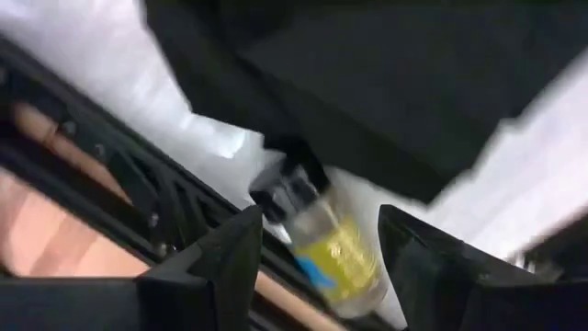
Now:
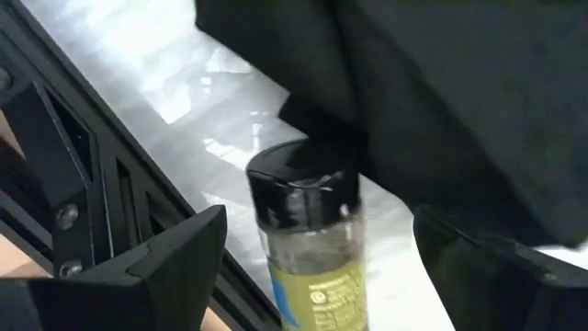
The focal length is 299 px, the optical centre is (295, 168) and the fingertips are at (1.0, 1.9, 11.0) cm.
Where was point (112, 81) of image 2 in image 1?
[157, 135]
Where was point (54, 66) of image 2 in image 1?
[125, 135]
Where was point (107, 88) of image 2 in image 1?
[157, 140]
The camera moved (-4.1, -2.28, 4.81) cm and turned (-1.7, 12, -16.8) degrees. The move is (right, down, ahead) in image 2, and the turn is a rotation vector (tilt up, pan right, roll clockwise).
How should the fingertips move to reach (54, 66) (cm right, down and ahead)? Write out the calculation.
In image 1: (125, 135)
Lens distortion: small
Without the rotation = (125, 135) rotated by (1.7, -12, 16.8) degrees = (51, 54)
Parallax in y = 54 - 66 = -12 px
Pixels from centre = 54 - 168 = -114 px
Depth = (focal length * move down - pixels from centre * move ahead) / parallax = (299 * (-2.28) - (-114) * 4.81) / (-12) = (-681.72 - (-548.34)) / (-12) = -133.38 / (-12) = 11.1 cm
Right of the camera: about -9.1 cm
Down from the camera: about -3.9 cm
From the fingertips = (right, down, depth) - fingertips = (-9.1, -3.9, 11.1) - (1.0, 1.9, 11.0) = (-10.1, -5.8, 0.1) cm
Is that point where the fingertips would close? no
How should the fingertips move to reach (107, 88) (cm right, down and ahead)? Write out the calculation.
In image 1: (157, 140)
Lens distortion: small
Without the rotation = (157, 140) rotated by (1.7, -12, 16.8) degrees = (90, 73)
Parallax in x = 90 - 107 = -17 px
Pixels from centre = 90 - 295 = -205 px
Depth = (focal length * move right - pixels from centre * move ahead) / parallax = (299 * (-4.1) - (-205) * 4.81) / (-17) = (-1225.9 - (-986.05)) / (-17) = -239.85 / (-17) = 14.1 cm
Right of the camera: about -9.0 cm
Down from the camera: about -3.8 cm
From the fingertips = (right, down, depth) - fingertips = (-9.0, -3.8, 14.1) - (1.0, 1.9, 11.0) = (-10.0, -5.7, 3.1) cm
Is that point where the fingertips would close? no
